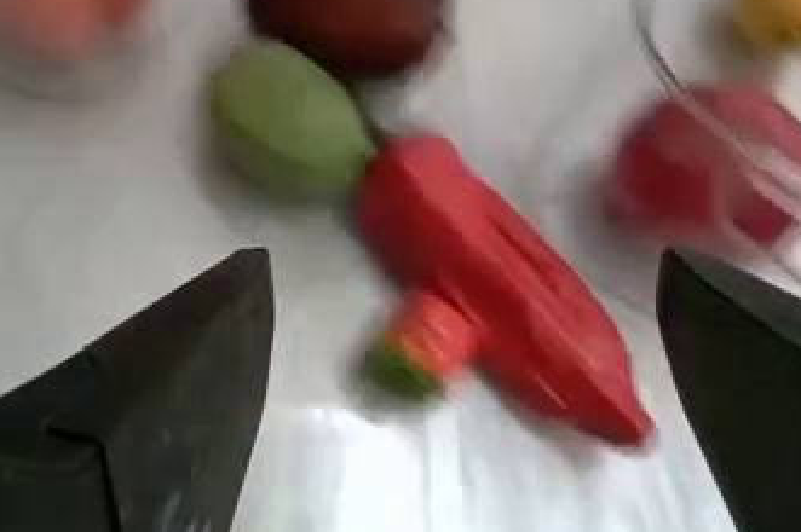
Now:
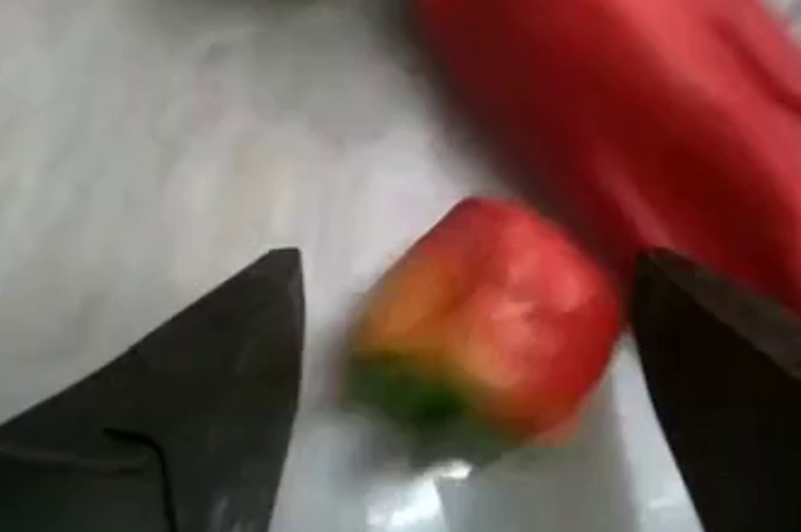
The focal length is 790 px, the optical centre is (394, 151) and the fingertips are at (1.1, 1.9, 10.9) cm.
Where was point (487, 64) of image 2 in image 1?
[397, 247]
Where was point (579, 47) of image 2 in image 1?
[434, 240]
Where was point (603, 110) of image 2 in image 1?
[446, 265]
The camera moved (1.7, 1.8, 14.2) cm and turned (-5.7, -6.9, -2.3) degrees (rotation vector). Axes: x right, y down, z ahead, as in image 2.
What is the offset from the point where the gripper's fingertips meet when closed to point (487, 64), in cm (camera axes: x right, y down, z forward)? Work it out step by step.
Same point in image 1: (397, 247)
Lens distortion: small
With the camera's turn undone = (397, 247) rotated by (5.7, 6.9, 2.3) degrees = (490, 170)
Parallax in y = 170 - 64 = 106 px
Pixels from centre = 170 - 151 = 19 px
Depth = (focal length × move down - pixels from centre × move ahead) / parallax = (790 × 1.8 - 19 × 14.2) / 106 = (1422 - 269.8) / 106 = 1152.2 / 106 = 10.9 cm
Right of the camera = (x - centre x) × depth / focal length = (487 - 394) × 10.9 / 790 = 1.3 cm
Down from the camera = (y - centre y) × depth / focal length = (64 - 151) × 10.9 / 790 = -1.2 cm
From the fingertips = (right, down, depth) - fingertips = (1.3, -1.2, 10.9) - (1.1, 1.9, 10.9) = (0.2, -3.1, 0.0) cm
Between the fingers? no
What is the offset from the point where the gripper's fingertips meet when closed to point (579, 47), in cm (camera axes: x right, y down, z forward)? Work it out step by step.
Same point in image 1: (434, 240)
Lens distortion: small
With the camera's turn undone = (434, 240) rotated by (5.7, 6.9, 2.3) degrees = (528, 165)
Parallax in y = 165 - 47 = 118 px
Pixels from centre = 165 - 151 = 14 px
Depth = (focal length × move down - pixels from centre × move ahead) / parallax = (790 × 1.8 - 14 × 14.2) / 118 = (1422 - 198.8) / 118 = 1223.2 / 118 = 10.4 cm
Right of the camera = (x - centre x) × depth / focal length = (579 - 394) × 10.4 / 790 = 2.4 cm
Down from the camera = (y - centre y) × depth / focal length = (47 - 151) × 10.4 / 790 = -1.4 cm
From the fingertips = (right, down, depth) - fingertips = (2.4, -1.4, 10.4) - (1.1, 1.9, 10.9) = (1.3, -3.3, -0.5) cm
Between the fingers? no
